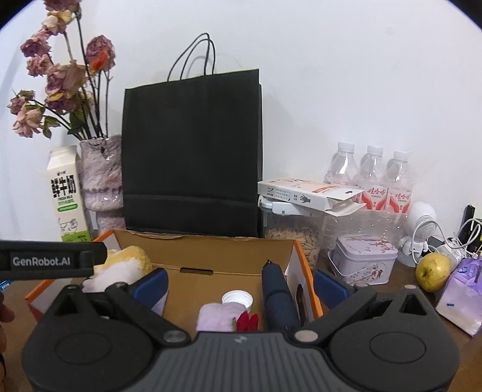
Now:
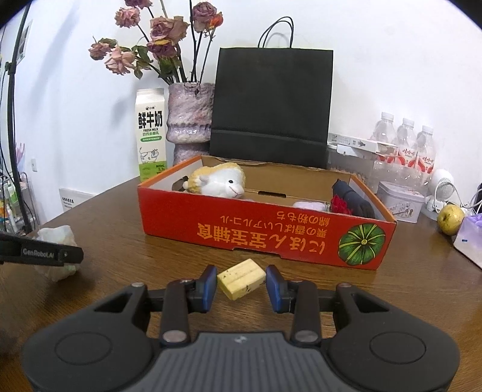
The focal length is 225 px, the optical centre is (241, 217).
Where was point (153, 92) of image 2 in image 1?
[67, 152]
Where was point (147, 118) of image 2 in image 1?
[59, 185]
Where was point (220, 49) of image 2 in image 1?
[126, 90]
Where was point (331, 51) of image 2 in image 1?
[257, 71]
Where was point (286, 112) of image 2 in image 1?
[202, 167]
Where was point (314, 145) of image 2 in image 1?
[238, 206]
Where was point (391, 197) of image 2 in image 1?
[351, 262]
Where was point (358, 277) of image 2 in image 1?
out of view
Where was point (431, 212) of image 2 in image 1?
[408, 256]
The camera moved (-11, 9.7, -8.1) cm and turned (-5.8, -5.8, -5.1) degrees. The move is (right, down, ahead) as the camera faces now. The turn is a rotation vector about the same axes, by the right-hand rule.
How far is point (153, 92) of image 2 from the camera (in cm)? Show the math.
Same point in image 1: (67, 152)
Lens distortion: too large to triangulate
Estimated depth: about 45.9 cm
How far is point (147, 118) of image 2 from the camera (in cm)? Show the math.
Same point in image 1: (59, 185)
Lens distortion: too large to triangulate
Estimated depth: about 45.6 cm
